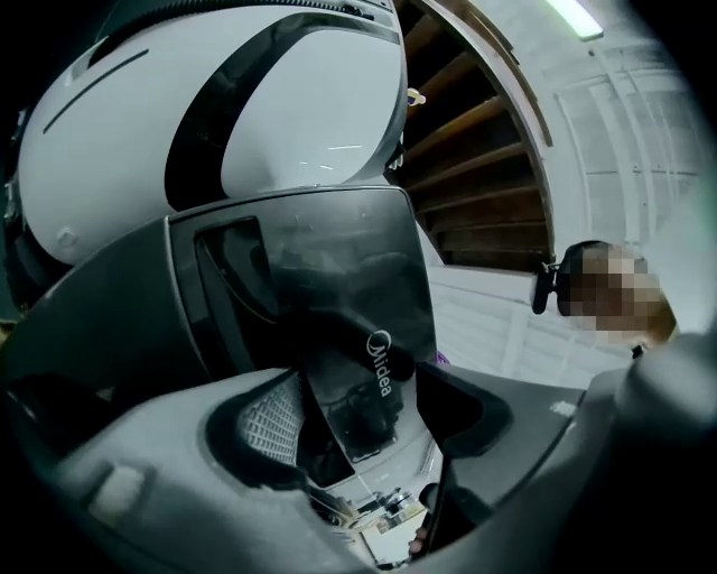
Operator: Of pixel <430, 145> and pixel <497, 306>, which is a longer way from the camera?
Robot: Pixel <497, 306>.
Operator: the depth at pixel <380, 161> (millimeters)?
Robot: 354 mm.
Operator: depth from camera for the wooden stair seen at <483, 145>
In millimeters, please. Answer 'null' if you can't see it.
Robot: 734 mm.
